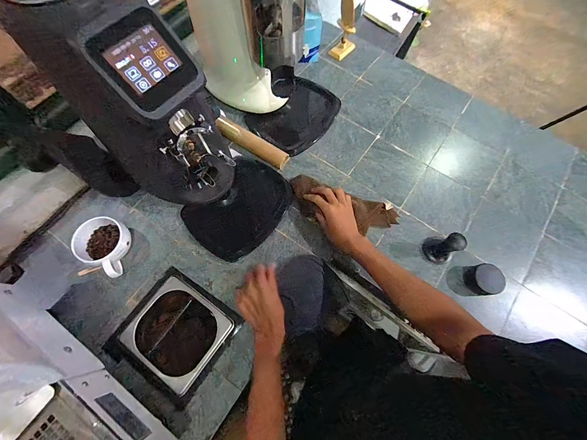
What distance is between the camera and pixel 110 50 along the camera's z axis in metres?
0.293

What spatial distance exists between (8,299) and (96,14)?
18.52 inches

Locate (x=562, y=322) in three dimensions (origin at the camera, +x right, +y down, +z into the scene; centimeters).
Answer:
(57.3, 21.9, 55.7)

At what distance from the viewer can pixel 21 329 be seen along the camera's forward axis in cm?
39.1

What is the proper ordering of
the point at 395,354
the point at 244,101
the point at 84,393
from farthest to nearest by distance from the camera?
the point at 244,101 → the point at 395,354 → the point at 84,393

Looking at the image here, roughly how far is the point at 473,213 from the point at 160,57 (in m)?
0.697

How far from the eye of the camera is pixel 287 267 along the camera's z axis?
0.578 meters

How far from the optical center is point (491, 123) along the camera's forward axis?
0.716 metres

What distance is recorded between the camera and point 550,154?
707 mm

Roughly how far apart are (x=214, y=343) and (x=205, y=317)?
0.055 meters

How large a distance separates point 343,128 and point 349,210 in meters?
0.267

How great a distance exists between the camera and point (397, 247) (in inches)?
23.46

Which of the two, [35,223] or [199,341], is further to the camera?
[35,223]

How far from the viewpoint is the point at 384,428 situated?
0.408m

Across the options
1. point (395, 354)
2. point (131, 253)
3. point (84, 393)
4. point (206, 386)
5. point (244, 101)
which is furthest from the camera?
point (244, 101)

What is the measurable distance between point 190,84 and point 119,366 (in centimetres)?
53.7

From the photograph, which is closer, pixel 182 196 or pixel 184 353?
pixel 184 353

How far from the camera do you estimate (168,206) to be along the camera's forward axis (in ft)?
2.035

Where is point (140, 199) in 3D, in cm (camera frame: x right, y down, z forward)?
(-36.3, -5.0, 62.1)

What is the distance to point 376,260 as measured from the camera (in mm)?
504

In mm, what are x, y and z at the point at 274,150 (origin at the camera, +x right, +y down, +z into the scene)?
(-46, -174, 654)

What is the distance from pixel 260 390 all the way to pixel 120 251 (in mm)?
397
